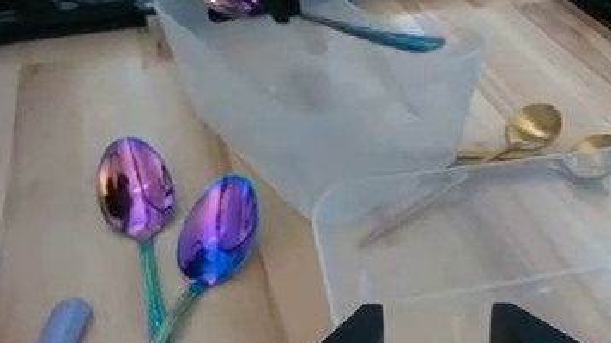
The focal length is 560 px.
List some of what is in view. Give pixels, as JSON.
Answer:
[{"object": "clear container", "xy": [304, 105]}, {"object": "iridescent purple-blue spoon", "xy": [311, 16]}]

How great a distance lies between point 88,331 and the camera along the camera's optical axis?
291 millimetres

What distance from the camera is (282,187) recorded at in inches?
14.05

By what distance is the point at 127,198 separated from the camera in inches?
13.41

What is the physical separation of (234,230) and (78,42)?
1.021 ft

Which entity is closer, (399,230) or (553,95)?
(399,230)

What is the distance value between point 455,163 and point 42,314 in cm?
26.2

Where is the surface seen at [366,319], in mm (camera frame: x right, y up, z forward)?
(10, -25, 93)

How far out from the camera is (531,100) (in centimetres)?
43.3

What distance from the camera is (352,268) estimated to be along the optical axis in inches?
12.24

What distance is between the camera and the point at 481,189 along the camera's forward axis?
1.166 feet

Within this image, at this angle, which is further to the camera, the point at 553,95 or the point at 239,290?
the point at 553,95

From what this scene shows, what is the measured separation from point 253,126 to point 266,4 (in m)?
0.073

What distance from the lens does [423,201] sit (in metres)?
0.350

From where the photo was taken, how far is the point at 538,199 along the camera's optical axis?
34.5 cm

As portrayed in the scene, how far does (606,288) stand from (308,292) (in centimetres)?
16.7

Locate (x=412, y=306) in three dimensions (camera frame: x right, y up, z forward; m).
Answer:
(0.057, -0.072, 0.287)

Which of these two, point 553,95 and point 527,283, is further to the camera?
point 553,95
